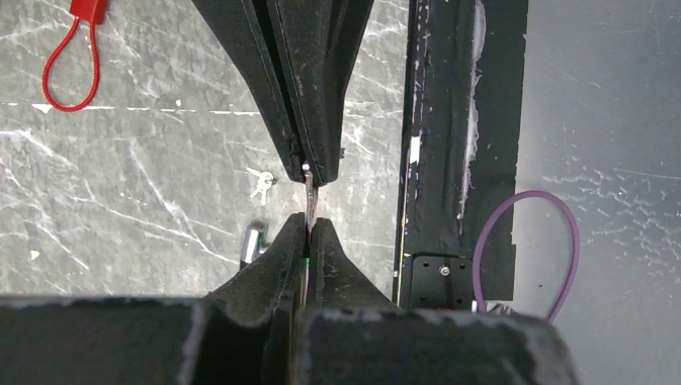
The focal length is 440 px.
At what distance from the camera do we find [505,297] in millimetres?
501

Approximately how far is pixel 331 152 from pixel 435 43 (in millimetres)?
388

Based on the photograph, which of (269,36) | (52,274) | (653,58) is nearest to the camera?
(269,36)

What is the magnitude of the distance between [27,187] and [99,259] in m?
0.12

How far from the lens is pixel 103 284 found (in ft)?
1.72

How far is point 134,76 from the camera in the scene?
0.49 metres

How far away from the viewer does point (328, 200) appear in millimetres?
501

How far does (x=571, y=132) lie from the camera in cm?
47.7

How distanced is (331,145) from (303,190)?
37.4 centimetres

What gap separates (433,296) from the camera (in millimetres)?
501

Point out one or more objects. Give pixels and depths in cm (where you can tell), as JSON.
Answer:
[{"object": "thin metal key", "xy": [309, 201]}, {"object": "red loop lock", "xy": [71, 63], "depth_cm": 49.0}]

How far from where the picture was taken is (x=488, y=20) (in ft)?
1.52

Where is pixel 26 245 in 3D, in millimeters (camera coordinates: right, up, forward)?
(-381, -64, 520)

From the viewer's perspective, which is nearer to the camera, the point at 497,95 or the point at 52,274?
the point at 497,95

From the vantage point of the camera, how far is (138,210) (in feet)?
1.67

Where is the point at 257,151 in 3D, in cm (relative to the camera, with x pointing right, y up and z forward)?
(-9.5, 4.7, 49.6)

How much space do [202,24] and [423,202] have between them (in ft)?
1.05
